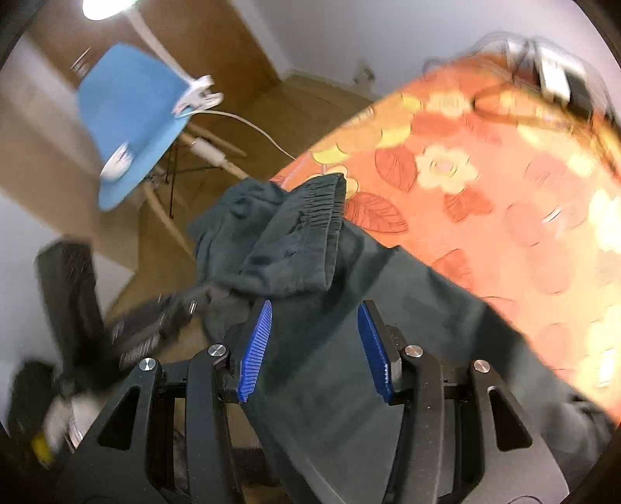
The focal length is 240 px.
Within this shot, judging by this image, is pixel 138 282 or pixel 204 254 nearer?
pixel 204 254

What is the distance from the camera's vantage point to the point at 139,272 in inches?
38.43

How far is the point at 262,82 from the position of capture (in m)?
1.143

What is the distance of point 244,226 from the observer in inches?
9.71

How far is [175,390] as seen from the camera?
0.061 m

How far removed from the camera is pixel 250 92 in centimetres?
115.2

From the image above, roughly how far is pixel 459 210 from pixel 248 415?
239 mm

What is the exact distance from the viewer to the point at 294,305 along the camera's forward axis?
0.185 m

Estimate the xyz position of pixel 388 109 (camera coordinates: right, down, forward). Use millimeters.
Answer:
(97, -171, 256)

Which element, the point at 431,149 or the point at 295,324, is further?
the point at 431,149

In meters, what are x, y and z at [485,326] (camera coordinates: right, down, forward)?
(0.114, 0.054, 0.119)

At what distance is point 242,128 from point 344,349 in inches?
48.49

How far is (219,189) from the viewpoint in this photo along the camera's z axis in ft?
3.081

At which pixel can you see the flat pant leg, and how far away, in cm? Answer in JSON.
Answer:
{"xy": [349, 368], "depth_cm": 14.7}

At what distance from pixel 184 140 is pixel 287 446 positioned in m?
0.667

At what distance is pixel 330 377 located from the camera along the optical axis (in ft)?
0.489

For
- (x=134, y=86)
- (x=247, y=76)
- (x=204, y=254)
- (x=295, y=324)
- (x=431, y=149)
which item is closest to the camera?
(x=295, y=324)

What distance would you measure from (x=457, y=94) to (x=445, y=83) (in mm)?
37
